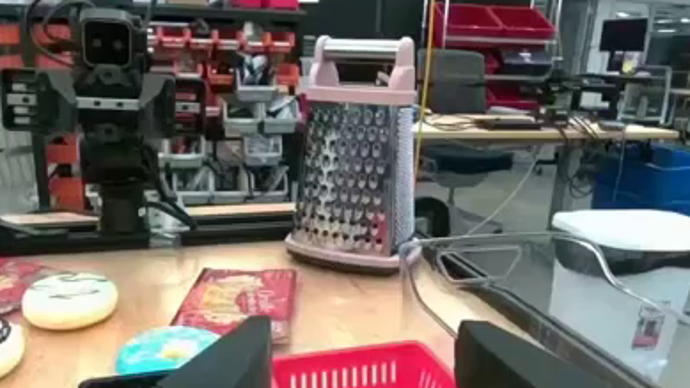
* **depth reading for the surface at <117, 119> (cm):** 53.6
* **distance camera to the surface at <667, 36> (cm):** 534.5
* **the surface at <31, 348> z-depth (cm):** 45.7
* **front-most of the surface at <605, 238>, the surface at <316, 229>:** surface at <316, 229>
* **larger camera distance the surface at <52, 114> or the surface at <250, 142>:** surface at <250, 142>
